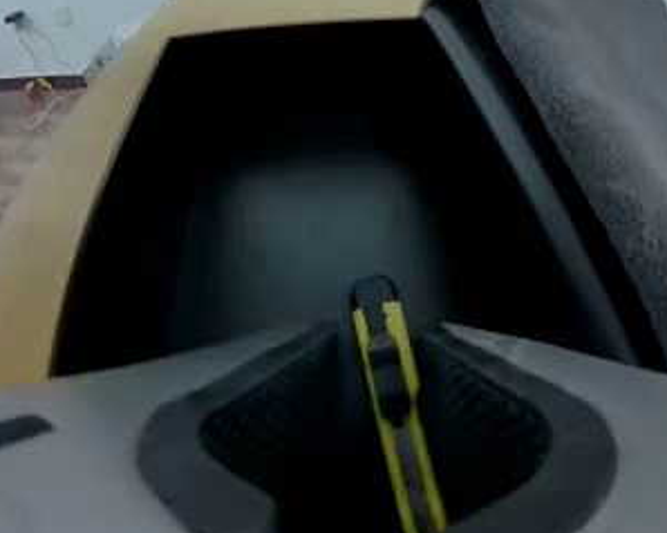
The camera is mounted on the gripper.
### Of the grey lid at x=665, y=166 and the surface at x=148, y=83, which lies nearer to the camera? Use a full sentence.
Of the grey lid at x=665, y=166 and the surface at x=148, y=83, the shallower in depth is the grey lid at x=665, y=166.

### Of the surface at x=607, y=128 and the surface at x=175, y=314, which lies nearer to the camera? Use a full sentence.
Of the surface at x=607, y=128 and the surface at x=175, y=314, the shallower in depth is the surface at x=607, y=128.

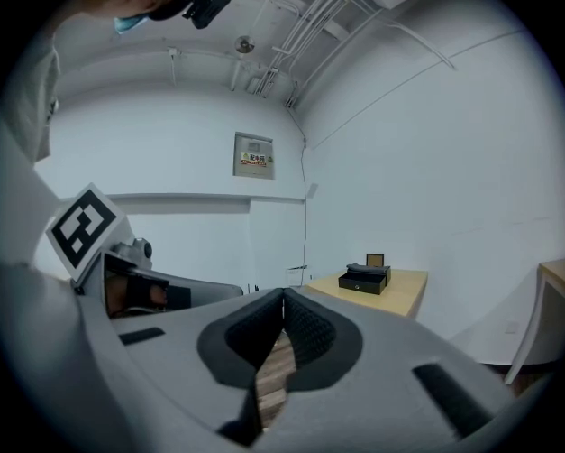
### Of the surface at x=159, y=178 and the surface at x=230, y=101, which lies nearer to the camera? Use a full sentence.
Of the surface at x=159, y=178 and the surface at x=230, y=101, the shallower in depth is the surface at x=159, y=178.

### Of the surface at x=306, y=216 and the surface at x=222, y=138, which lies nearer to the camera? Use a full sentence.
Of the surface at x=306, y=216 and the surface at x=222, y=138, the shallower in depth is the surface at x=222, y=138.

